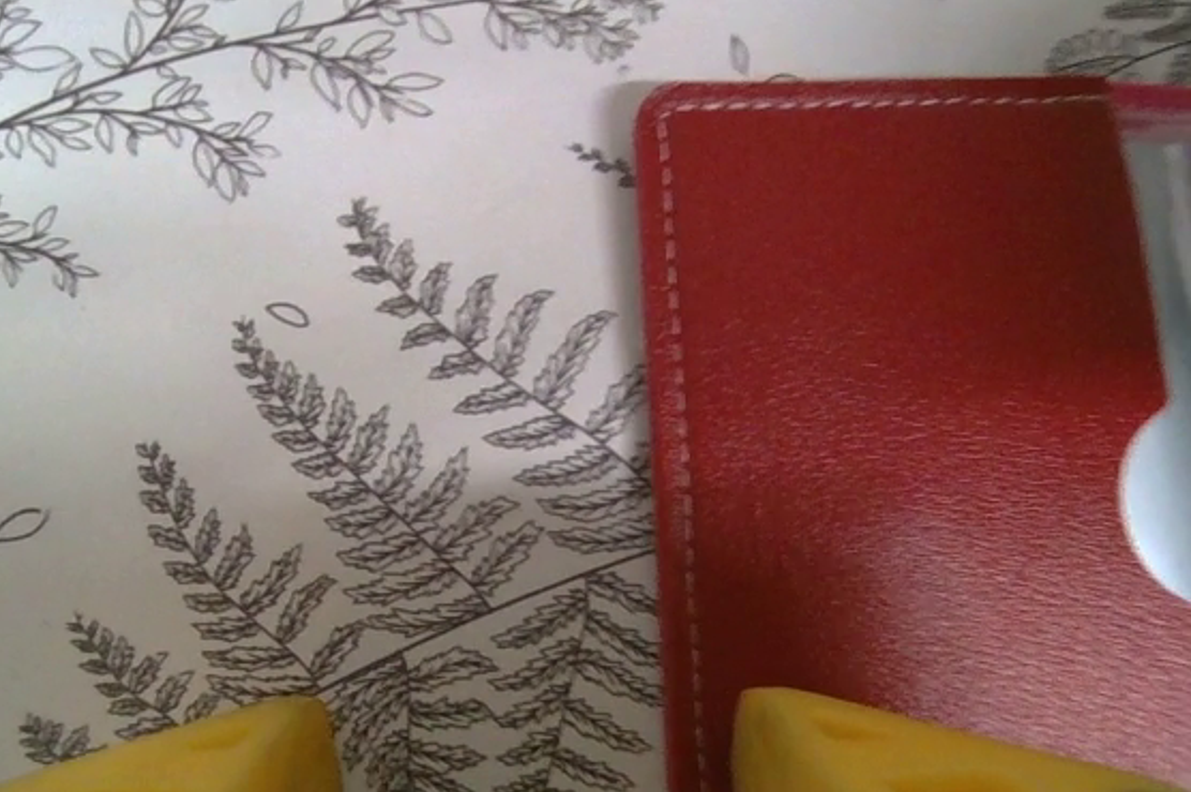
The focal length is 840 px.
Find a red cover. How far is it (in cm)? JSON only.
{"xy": [900, 332], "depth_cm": 9.8}
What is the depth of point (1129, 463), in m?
0.10
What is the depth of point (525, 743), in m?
0.10
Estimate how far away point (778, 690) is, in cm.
8.9
